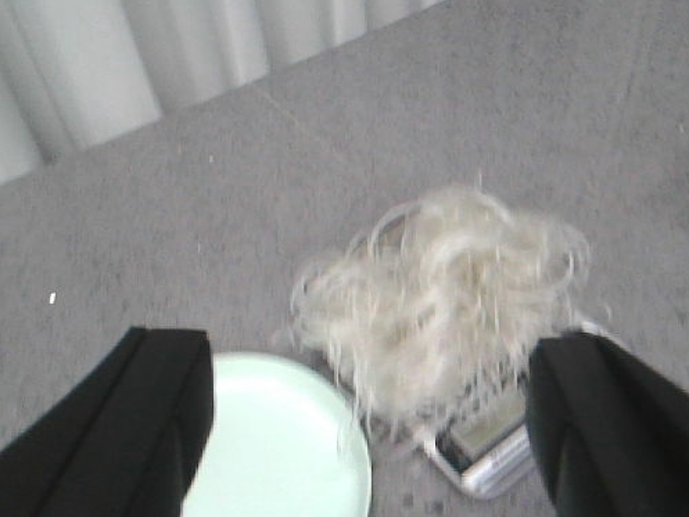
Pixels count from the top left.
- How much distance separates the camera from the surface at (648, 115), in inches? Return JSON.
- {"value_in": 26}
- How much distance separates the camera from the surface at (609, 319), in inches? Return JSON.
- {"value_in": 19}
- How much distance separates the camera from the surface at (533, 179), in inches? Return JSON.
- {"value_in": 24}
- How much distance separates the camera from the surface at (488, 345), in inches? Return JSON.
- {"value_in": 16}
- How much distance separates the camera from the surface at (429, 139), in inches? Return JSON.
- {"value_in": 26}
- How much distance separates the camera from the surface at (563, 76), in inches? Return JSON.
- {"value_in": 28}
